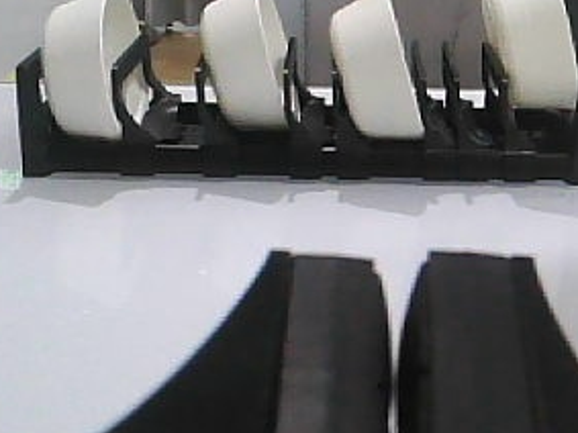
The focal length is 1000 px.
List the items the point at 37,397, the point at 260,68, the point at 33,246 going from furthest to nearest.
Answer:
1. the point at 260,68
2. the point at 33,246
3. the point at 37,397

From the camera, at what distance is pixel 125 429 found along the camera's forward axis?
0.279 ft

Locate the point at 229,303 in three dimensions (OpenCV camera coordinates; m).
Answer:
(-0.031, 0.046, 0.557)

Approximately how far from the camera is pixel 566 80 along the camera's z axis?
68.5 centimetres

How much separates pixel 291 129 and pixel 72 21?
0.168m

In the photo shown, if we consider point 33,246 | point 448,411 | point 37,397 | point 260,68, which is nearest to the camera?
point 448,411

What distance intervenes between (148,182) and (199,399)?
24.83 inches

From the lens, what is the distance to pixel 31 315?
549 mm

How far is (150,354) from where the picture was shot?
0.512 metres

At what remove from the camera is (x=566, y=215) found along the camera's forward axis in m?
0.654

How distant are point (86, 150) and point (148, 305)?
19.8cm

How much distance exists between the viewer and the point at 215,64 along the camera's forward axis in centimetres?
70.1

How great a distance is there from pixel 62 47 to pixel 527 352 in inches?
24.95

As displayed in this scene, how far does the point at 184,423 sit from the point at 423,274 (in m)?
0.036

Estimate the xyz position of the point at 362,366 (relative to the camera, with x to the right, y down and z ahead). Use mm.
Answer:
(7, 14, 97)

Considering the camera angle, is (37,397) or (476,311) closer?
(476,311)

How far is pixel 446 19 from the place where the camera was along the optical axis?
1.513 meters

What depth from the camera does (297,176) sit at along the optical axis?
712mm

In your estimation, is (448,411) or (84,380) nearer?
(448,411)

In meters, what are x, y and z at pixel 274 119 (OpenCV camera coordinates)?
(-0.010, -0.069, 0.713)

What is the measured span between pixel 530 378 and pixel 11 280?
1.710 ft

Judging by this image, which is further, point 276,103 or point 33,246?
point 276,103

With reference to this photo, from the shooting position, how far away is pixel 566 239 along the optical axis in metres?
0.622
